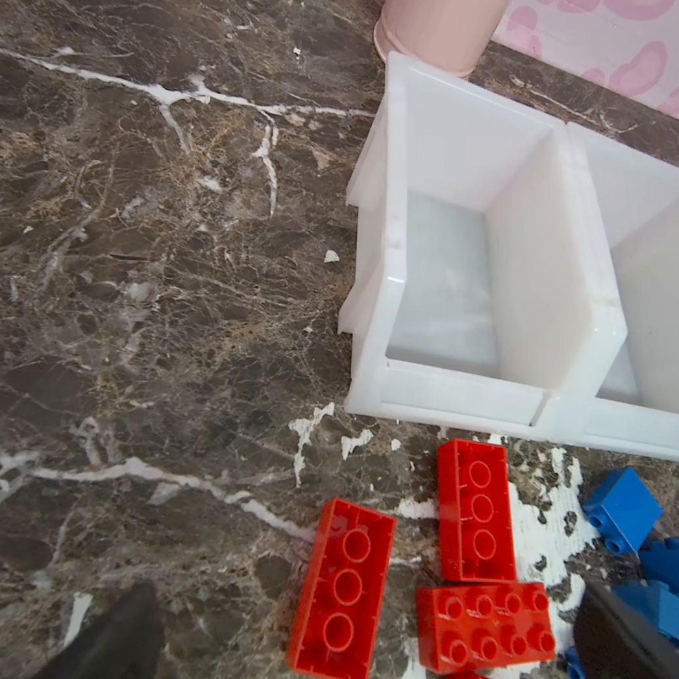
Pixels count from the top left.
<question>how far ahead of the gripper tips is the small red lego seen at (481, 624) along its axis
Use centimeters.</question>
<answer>7.1 centimeters ahead.</answer>
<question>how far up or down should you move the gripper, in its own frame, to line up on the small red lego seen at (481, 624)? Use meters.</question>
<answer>It's 0.110 meters down in the gripper's frame.</answer>
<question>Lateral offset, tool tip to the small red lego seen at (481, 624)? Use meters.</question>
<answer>From here, 0.057 meters right.</answer>
